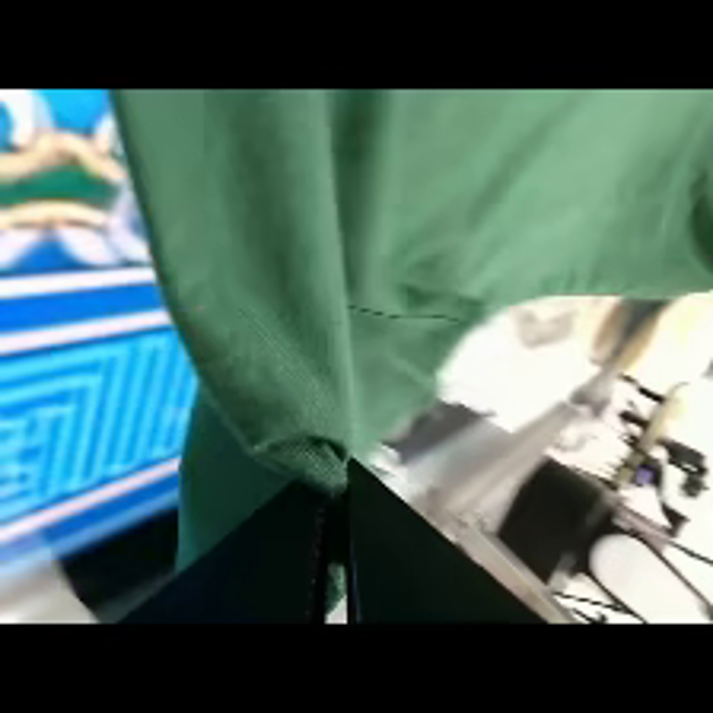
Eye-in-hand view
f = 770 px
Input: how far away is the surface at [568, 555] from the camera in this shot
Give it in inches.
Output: 27.7 in
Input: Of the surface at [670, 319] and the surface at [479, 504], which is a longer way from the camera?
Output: The surface at [670, 319]
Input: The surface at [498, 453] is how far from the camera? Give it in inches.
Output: 26.4 in
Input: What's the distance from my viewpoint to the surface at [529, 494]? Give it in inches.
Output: 28.1 in
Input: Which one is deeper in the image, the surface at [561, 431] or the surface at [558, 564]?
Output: The surface at [561, 431]
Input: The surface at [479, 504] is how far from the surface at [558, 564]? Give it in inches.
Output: 4.9 in
